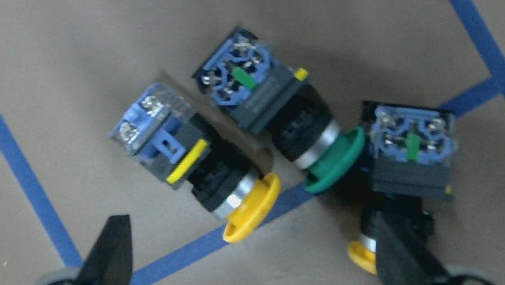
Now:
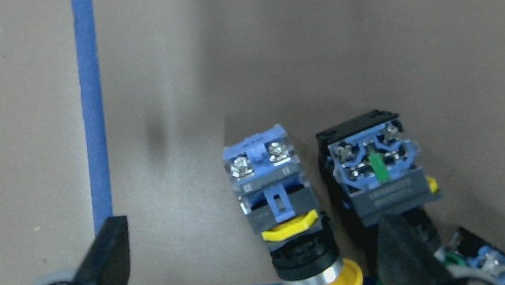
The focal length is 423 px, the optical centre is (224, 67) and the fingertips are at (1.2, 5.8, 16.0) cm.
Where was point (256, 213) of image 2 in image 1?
[154, 164]
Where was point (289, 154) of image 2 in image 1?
[161, 101]
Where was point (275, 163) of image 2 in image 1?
[153, 114]
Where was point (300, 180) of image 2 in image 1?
[179, 119]
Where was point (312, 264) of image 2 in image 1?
[223, 186]
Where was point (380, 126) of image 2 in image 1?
[227, 42]
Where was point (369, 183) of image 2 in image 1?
[242, 96]
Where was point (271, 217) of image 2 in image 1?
[166, 162]
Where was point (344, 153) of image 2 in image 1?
[211, 80]
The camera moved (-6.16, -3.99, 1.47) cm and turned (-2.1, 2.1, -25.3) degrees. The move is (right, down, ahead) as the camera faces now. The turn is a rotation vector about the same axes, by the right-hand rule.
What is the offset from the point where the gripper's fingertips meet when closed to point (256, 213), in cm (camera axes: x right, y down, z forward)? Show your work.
Same point in image 1: (154, 164)
Lens distortion: small
With the camera's turn undone = (154, 164) rotated by (2.1, -2.1, 25.3) degrees = (107, 107)
Parallax in x = 107 − 256 = -149 px
Pixels from centre = 107 − 224 = -117 px
Depth = (focal length × move right − pixels from centre × move ahead) / parallax = (423 × (-6.16) − (-117) × 1.47) / (-149) = (-2605.68 − (-171.99)) / (-149) = -2433.69 / (-149) = 16.3 cm
Right of the camera = (x − centre x) × depth / focal length = (256 − 224) × 16.3 / 423 = 1.2 cm
Down from the camera = (y − centre y) × depth / focal length = (213 − 67) × 16.3 / 423 = 5.6 cm
From the fingertips = (right, down, depth) − fingertips = (1.2, 5.6, 16.3) − (1.2, 5.8, 16.0) = (0.0, -0.2, 0.3) cm
Between the fingers? yes
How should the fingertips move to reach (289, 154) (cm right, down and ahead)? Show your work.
Same point in image 1: (161, 101)
Lens distortion: small
With the camera's turn undone = (161, 101) rotated by (2.1, -2.1, 25.3) degrees = (140, 52)
Parallax in x = 140 − 289 = -149 px
Pixels from centre = 140 − 224 = -84 px
Depth = (focal length × move right − pixels from centre × move ahead) / parallax = (423 × (-6.16) − (-84) × 1.47) / (-149) = (-2605.68 − (-123.48)) / (-149) = -2482.2 / (-149) = 16.7 cm
Right of the camera = (x − centre x) × depth / focal length = (289 − 224) × 16.7 / 423 = 2.6 cm
Down from the camera = (y − centre y) × depth / focal length = (154 − 67) × 16.7 / 423 = 3.4 cm
From the fingertips = (right, down, depth) − fingertips = (2.6, 3.4, 16.7) − (1.2, 5.8, 16.0) = (1.4, -2.4, 0.7) cm
Between the fingers? no
